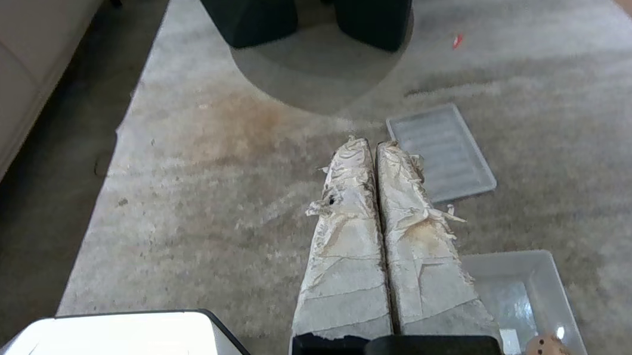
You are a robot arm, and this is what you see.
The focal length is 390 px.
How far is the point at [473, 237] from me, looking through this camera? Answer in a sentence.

The distance between the camera and the point at [473, 237] comes out to 761 mm.

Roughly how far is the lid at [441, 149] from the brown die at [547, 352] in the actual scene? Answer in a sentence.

Taking depth into account, the lid at [441, 149] and the brown die at [547, 352] are 482 mm apart.

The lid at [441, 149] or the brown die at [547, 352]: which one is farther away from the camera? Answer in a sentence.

Between the lid at [441, 149] and the brown die at [547, 352], the object deeper in the scene is the lid.

